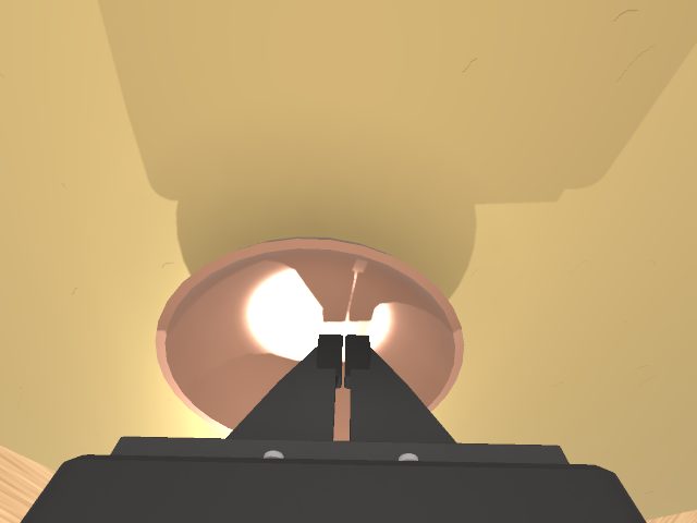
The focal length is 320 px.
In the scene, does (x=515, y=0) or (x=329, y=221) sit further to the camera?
(x=329, y=221)

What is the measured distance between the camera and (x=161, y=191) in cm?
10.6

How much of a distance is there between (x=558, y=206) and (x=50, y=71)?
161 mm

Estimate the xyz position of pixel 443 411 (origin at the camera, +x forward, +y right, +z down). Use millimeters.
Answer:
(177, 52, 82)

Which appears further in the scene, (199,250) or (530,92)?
(199,250)

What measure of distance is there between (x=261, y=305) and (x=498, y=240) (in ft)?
0.31

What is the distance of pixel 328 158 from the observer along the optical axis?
0.336 ft

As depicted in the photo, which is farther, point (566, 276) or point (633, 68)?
point (566, 276)

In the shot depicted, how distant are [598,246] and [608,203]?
18 mm

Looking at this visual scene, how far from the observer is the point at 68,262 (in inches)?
4.70

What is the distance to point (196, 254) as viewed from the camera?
119mm

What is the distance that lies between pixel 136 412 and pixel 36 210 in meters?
0.11

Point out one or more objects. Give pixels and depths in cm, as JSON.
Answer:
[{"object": "bowl", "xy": [284, 318], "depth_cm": 13.2}]

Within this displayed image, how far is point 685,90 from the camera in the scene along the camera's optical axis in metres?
0.10

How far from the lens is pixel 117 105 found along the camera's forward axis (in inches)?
3.64

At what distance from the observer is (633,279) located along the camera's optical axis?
0.434 ft

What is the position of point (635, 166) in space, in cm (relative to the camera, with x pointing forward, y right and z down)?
(10.7, 9.5, -3.2)

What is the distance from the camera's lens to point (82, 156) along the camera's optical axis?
0.327 feet
